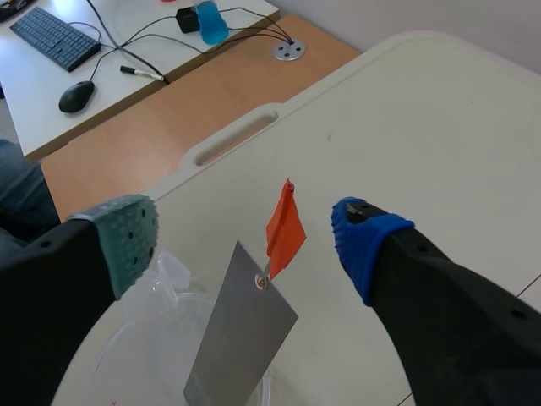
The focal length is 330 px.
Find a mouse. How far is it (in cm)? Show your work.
Position in the image: (73, 99)
Opposite edges: (62, 111), (91, 81)
Size in the image = √((91 − 62)² + (111 − 81)²) = 42 px
Physical size ≈ 10.0 cm
Depth = focal length × physical size / size in the image = 330 × 10.0 / 42 = 78.6 cm
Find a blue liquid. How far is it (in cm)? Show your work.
Position in the image: (213, 27)
Opposite edges: (200, 28), (222, 17)
Size in the image = √((222 − 200)² + (28 − 17)²) = 25 px
Physical size ≈ 5.9 cm
Depth = focal length × physical size / size in the image = 330 × 5.9 / 25 = 77.9 cm
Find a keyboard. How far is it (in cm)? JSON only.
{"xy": [53, 37], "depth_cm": 93.5}
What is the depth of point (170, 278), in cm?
28.2
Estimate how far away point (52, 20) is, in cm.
98.8
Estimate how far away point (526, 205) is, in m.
0.263
